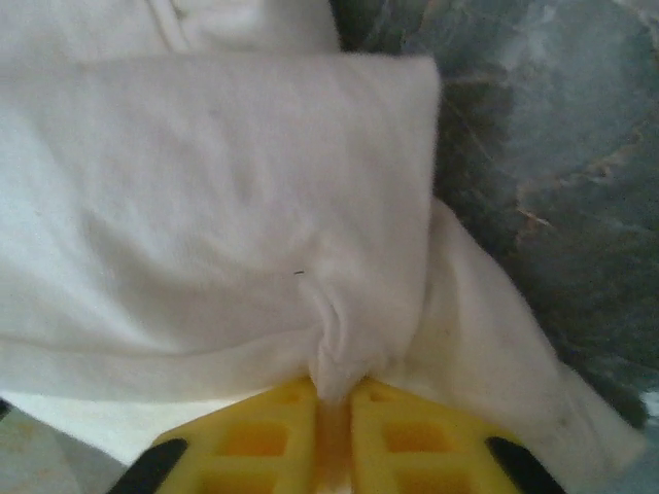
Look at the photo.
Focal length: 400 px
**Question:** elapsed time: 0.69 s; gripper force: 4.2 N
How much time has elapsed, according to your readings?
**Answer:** 0.69 s

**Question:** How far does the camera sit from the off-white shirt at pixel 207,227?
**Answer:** 3.2 in

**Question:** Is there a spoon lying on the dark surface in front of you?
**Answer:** No, there isn't.

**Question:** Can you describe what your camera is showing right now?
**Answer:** Yellow gripper fingers are pinching a fold of off-white cloth that lies on a dark, grey-green marbled surface.

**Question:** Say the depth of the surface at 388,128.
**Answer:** 3.1 in

